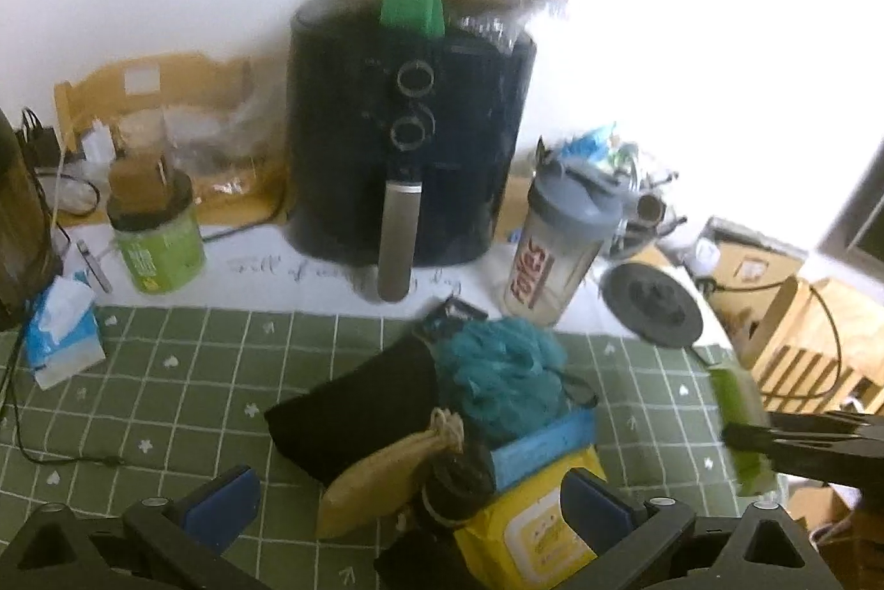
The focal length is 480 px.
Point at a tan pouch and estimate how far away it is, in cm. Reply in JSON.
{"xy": [374, 488], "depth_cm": 29.9}
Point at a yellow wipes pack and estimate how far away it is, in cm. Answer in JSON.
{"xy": [519, 546], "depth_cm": 31.6}
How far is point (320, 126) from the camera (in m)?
0.39
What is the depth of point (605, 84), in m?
0.64
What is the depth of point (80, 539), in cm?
6.7
